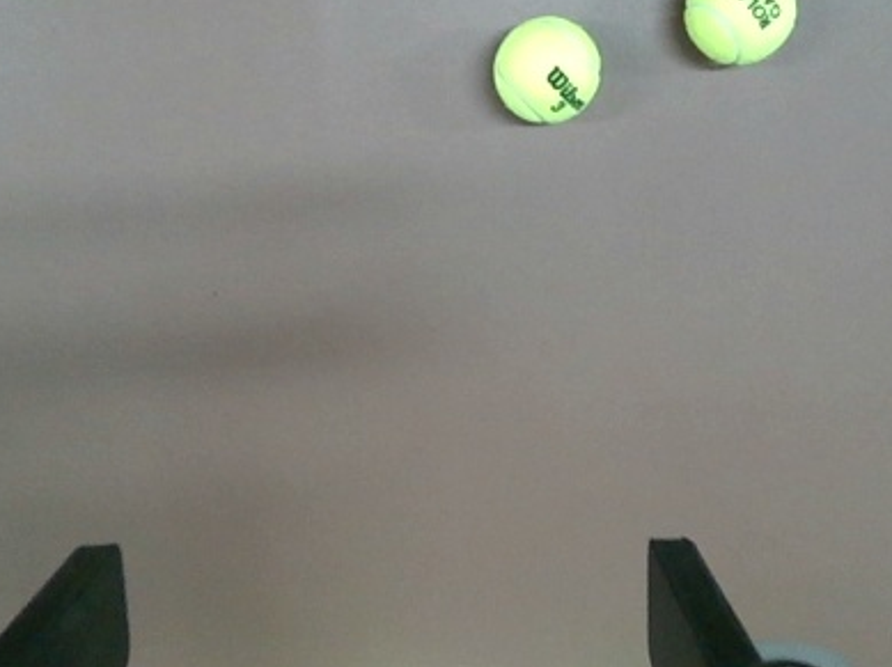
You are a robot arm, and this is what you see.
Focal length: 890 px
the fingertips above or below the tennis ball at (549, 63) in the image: below
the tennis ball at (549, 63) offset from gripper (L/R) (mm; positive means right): 78
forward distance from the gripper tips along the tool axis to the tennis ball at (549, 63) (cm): 39.9
